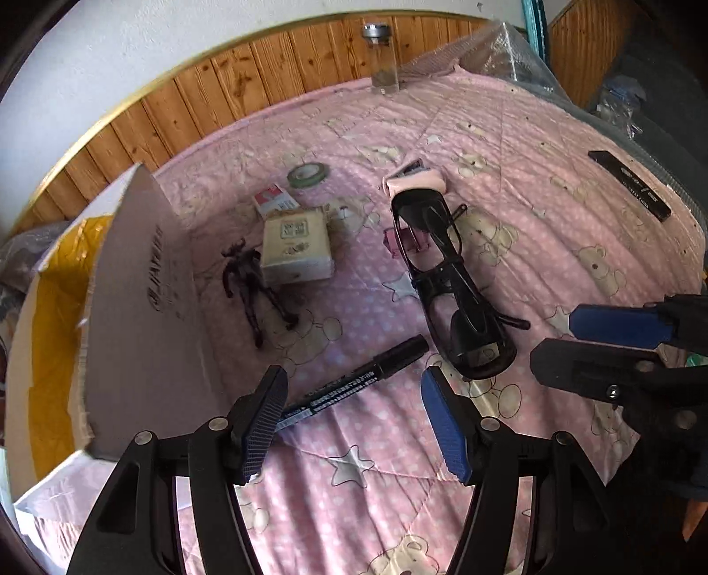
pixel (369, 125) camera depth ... 37.6 centimetres
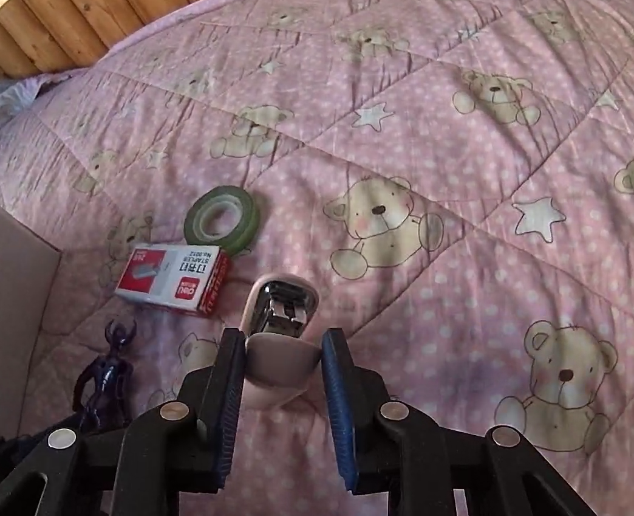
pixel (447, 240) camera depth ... 17.7 centimetres
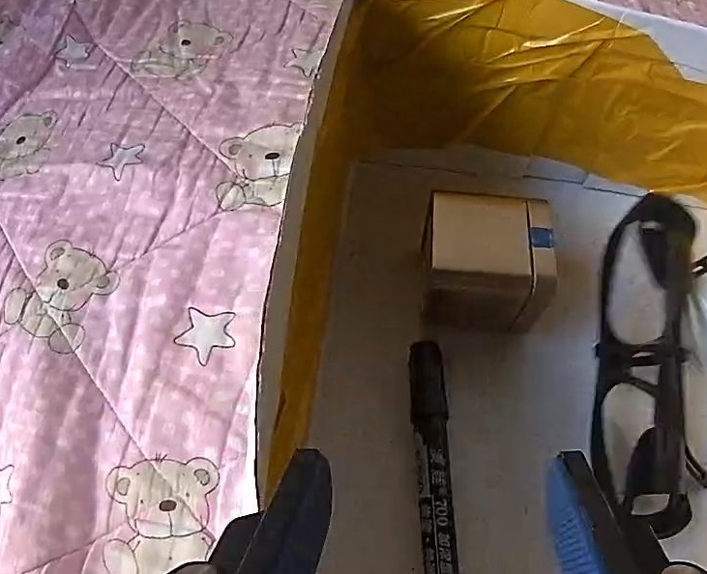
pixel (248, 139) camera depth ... 32.6 centimetres
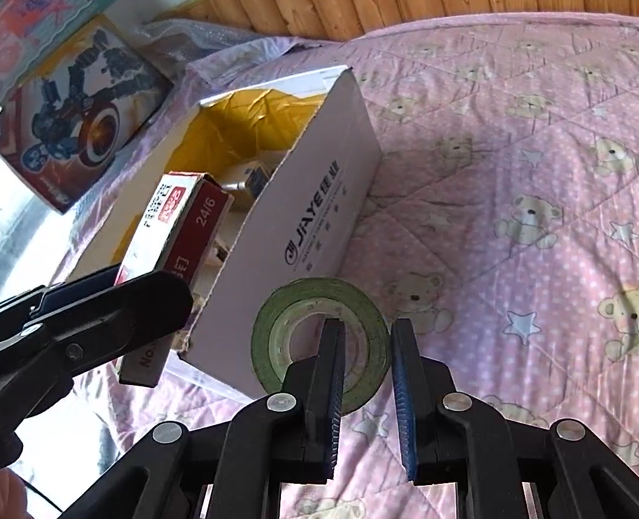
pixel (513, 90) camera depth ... 40.1 centimetres
